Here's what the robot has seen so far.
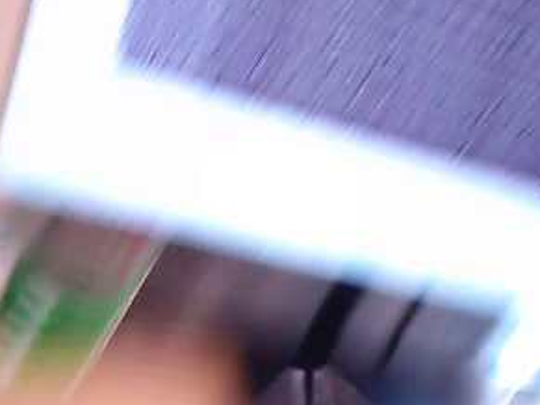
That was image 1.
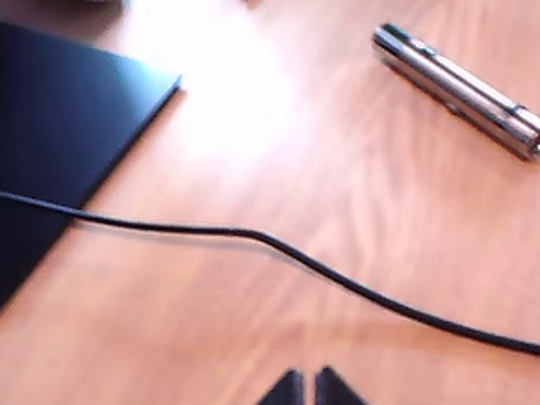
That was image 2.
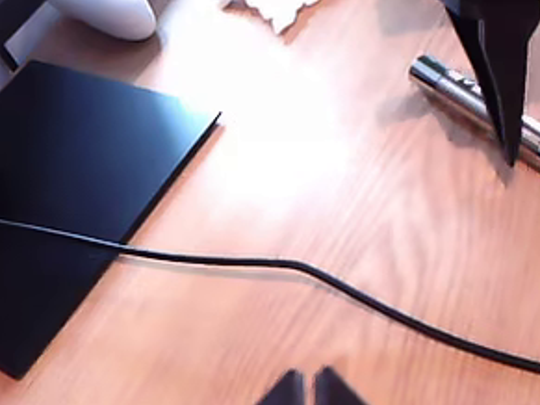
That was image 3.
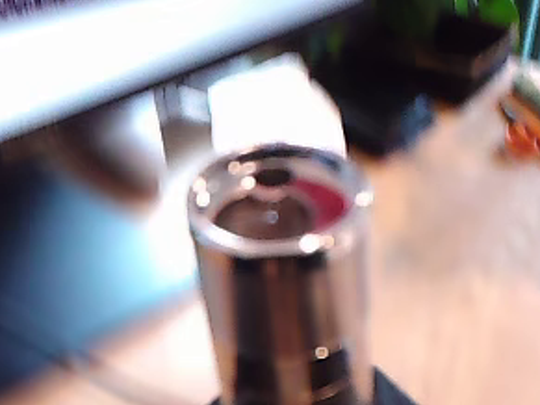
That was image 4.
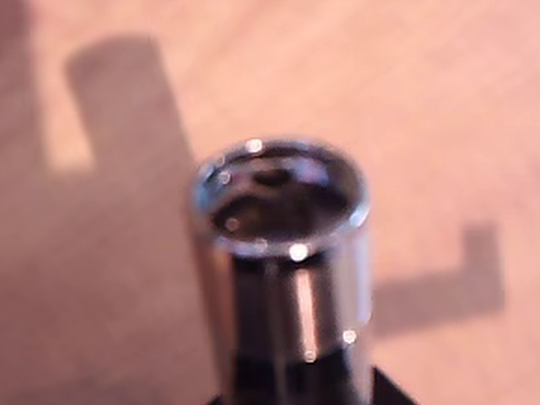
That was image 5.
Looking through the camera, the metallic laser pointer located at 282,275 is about 69 millimeters away.
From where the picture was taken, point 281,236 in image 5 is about 71 millimeters away.
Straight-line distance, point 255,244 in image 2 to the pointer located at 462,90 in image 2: 120 millimeters.
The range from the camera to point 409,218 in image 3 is 390 millimeters.
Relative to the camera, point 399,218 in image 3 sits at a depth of 392 millimeters.
